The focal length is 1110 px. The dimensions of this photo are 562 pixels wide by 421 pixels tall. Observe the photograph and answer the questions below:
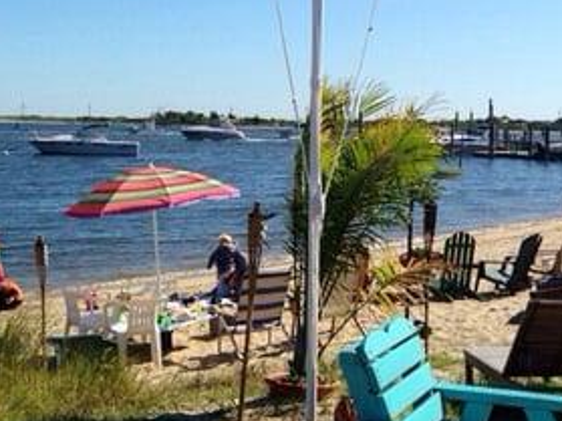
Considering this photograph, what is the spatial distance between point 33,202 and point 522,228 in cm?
2038

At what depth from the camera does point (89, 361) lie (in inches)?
303

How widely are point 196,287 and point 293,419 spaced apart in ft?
34.5

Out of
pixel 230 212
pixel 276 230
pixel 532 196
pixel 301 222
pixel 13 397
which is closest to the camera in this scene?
pixel 13 397

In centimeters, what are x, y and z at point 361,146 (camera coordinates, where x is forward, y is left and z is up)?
(772, -56, 45)

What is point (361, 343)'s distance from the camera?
12.9 feet

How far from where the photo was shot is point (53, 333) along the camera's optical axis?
460 inches

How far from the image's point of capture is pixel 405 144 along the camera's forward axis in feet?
25.2

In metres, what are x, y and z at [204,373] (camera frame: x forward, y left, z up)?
(9.14, 0.63, -1.34)

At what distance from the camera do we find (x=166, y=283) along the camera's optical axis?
57.1 feet

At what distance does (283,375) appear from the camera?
8312 mm

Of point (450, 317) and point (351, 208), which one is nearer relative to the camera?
point (351, 208)

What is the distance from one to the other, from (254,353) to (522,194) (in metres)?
38.8

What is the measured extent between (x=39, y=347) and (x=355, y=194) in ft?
9.40

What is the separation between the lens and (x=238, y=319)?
33.8 ft

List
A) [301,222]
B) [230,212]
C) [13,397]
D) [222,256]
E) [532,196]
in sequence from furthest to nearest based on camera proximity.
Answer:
[532,196] > [230,212] > [222,256] > [301,222] > [13,397]

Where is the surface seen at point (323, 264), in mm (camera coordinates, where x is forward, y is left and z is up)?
(7764, -297, -382)

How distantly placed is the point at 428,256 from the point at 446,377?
3.59 feet

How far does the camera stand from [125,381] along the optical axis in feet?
24.2

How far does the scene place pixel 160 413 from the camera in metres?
7.00

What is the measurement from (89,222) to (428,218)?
22.7m

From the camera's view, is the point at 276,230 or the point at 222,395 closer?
the point at 222,395
